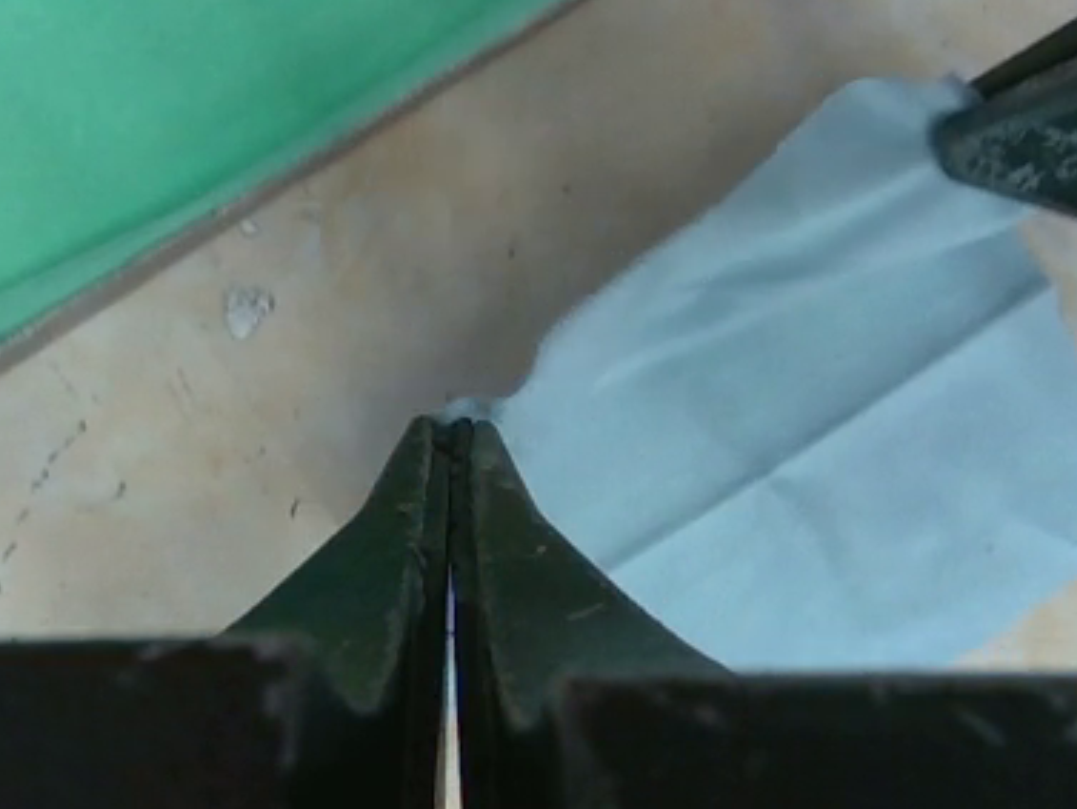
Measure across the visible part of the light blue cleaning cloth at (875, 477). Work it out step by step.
Actual size ~ 9.5 cm
Edge pixels: (701, 221), (986, 639)
Size in the image = sqrt((986 - 701)**2 + (639 - 221)**2) = 506 px
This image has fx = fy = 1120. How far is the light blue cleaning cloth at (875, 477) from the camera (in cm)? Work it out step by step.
Distance = focal length * actual size / size in the image = 1120 * 9.5 / 506 = 21.0 cm
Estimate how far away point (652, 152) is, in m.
0.20
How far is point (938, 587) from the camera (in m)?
0.21
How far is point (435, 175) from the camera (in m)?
0.20
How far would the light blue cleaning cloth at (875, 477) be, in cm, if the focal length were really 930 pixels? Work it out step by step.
Distance = focal length * actual size / size in the image = 930 * 9.5 / 506 = 17.5 cm
